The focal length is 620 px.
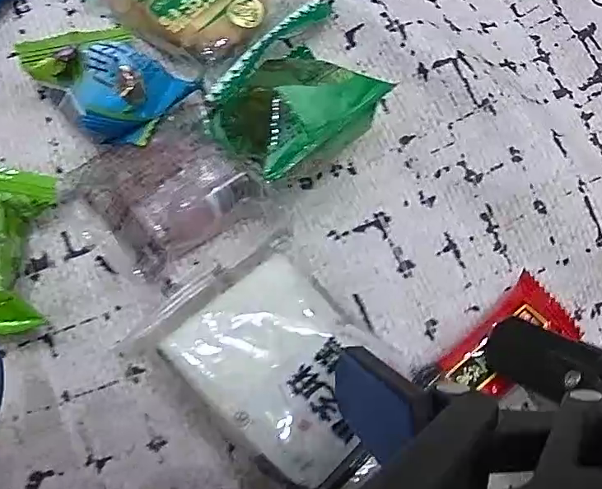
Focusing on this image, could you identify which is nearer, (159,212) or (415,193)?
(159,212)

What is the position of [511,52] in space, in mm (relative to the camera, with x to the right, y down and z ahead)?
(98, -84, 256)

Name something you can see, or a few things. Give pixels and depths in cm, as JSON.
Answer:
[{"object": "white packet", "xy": [260, 360], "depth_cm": 16.6}]

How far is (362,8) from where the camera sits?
22.9 centimetres

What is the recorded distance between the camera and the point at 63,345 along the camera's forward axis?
17.9 cm

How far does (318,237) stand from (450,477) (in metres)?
0.139

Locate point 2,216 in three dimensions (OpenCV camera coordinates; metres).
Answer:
(-0.087, -0.008, 0.164)

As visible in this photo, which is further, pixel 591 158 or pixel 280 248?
pixel 591 158

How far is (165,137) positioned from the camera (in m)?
0.187

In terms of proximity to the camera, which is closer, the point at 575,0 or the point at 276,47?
the point at 276,47

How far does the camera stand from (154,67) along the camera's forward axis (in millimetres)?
194

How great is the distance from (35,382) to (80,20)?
0.462 feet

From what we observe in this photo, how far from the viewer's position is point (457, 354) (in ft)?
0.640

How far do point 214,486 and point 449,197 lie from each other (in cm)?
13.1

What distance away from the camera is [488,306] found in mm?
216

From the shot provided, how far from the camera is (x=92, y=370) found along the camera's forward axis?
17.8 centimetres

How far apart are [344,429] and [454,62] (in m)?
0.144

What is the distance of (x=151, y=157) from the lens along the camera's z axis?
0.602 ft
